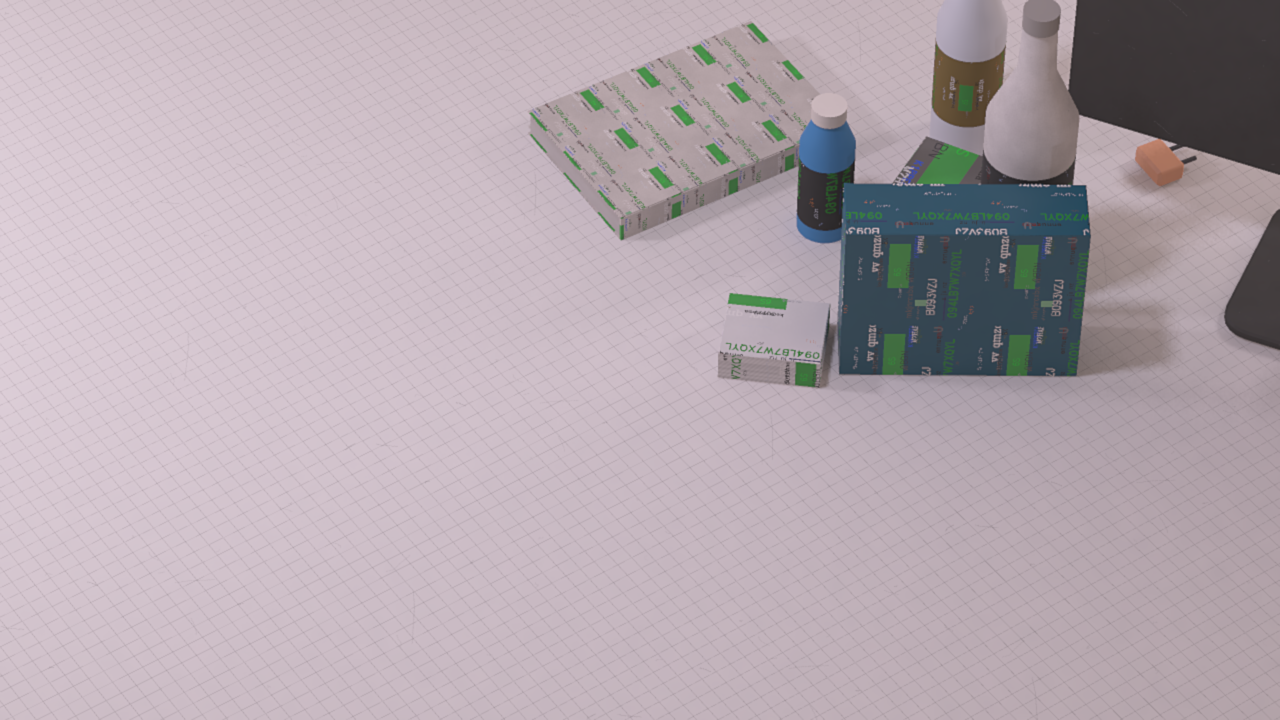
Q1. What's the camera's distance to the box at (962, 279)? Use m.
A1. 3.66 m

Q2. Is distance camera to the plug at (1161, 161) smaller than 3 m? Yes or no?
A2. no

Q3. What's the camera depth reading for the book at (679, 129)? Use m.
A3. 3.91 m

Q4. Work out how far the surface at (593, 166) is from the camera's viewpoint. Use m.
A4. 3.88 m

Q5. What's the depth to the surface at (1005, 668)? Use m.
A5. 3.52 m

